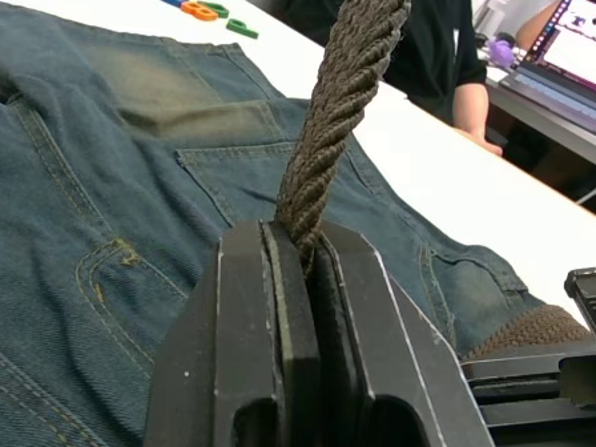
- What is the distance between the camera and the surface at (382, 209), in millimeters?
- It's 411 mm away.
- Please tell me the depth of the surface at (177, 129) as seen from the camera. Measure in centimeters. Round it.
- Around 38 cm.
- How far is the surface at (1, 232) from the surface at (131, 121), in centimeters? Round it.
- roughly 15 cm
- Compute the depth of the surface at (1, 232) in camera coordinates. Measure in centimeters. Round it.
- Approximately 24 cm.
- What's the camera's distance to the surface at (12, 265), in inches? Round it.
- 9 in or so.
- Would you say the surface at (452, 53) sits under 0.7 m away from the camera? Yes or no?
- No.
